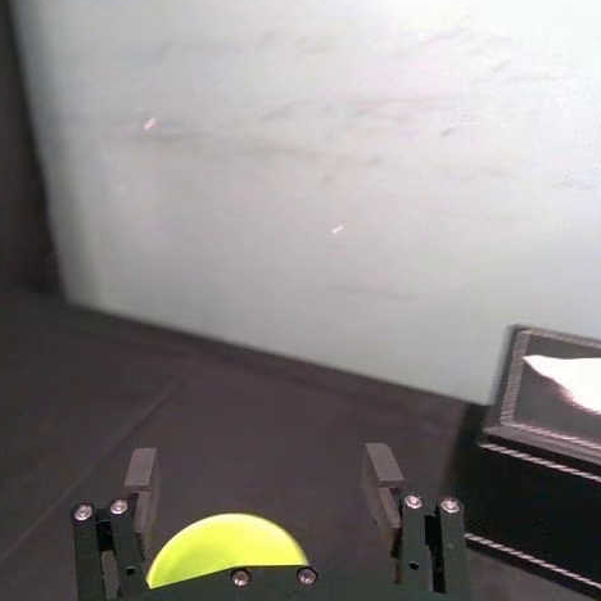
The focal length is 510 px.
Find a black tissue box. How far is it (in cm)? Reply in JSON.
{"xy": [545, 482], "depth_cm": 26.5}
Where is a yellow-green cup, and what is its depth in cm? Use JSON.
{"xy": [221, 542], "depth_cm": 22.5}
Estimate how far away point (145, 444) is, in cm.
41.7
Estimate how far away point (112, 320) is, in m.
0.61
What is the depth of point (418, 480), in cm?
36.3
